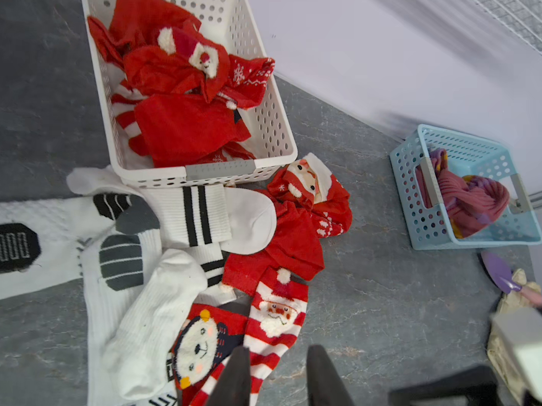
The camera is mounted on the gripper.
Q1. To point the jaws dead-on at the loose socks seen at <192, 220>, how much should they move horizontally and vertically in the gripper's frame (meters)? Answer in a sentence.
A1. Shift 0.098 m left and 0.061 m down.

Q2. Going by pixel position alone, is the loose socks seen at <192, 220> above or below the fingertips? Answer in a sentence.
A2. The loose socks seen at <192, 220> appears above the fingertips in the photo.

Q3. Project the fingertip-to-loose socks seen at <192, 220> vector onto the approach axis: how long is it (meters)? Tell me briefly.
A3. 0.220 m.

